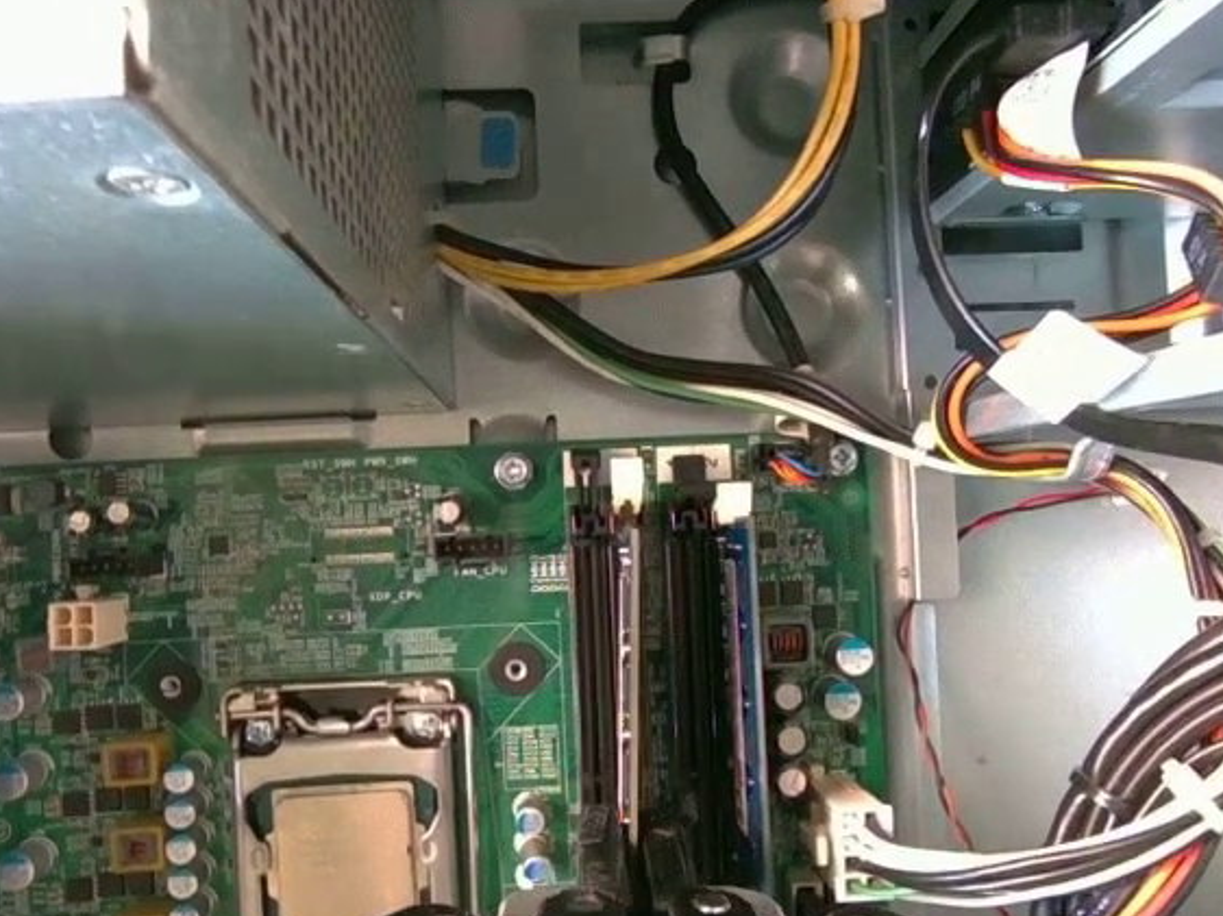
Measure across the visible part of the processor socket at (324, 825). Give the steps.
Physical size ≈ 5.0 cm
Edge pixels: (237, 832), (472, 814)
Apparent size = √((472 - 237)² + (832 - 814)²) = 236 px
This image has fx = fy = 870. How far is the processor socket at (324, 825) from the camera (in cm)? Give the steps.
Depth = focal length · physical size / apparent size = 870 · 5.0 / 236 = 18.4 cm
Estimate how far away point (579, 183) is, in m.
0.202
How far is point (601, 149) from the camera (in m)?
0.203
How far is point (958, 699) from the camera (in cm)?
20.7
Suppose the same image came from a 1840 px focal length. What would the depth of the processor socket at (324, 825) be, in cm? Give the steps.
Depth = focal length · physical size / apparent size = 1840 · 5.0 / 236 = 39.0 cm
